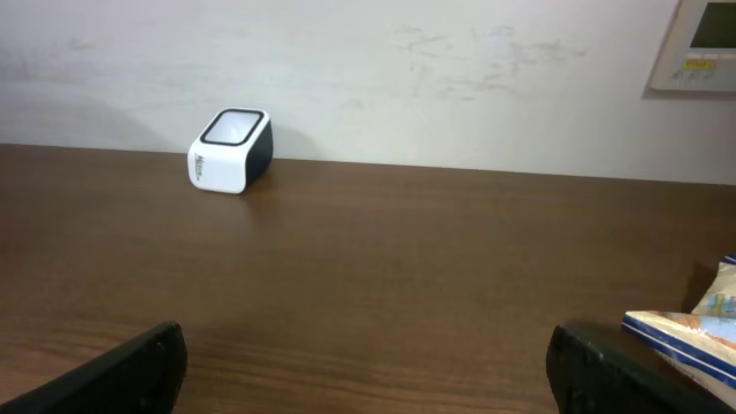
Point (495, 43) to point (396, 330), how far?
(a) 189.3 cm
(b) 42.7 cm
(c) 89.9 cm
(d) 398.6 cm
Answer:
b
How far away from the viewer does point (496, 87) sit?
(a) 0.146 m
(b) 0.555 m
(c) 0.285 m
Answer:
b
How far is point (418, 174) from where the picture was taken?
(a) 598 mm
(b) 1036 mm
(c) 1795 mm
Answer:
a
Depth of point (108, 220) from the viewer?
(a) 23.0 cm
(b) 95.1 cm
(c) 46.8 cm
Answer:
c
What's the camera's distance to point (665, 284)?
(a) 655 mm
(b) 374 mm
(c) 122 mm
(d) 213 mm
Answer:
b
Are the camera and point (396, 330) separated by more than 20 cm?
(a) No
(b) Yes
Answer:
b
